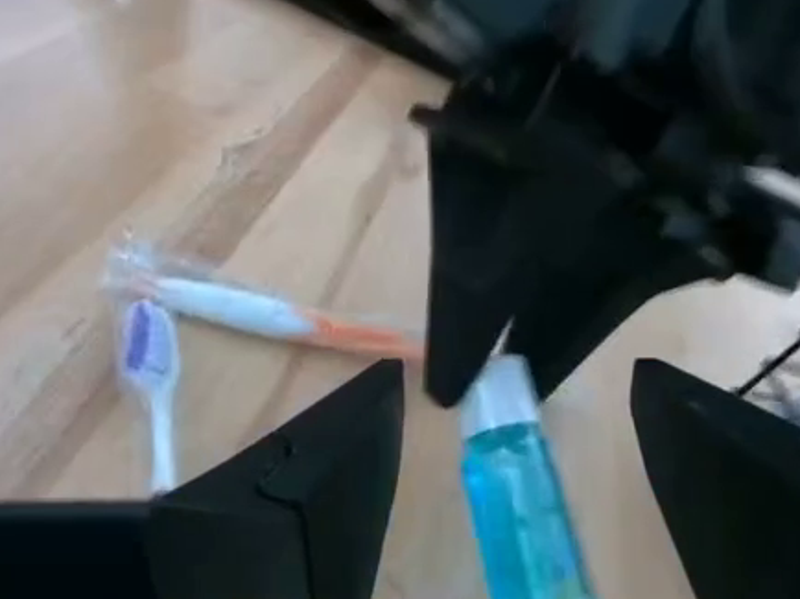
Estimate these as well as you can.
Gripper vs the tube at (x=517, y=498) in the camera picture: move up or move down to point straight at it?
Down
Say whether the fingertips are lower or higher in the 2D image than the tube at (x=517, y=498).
Higher
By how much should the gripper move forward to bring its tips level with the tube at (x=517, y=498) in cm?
Approximately 1.9 centimeters
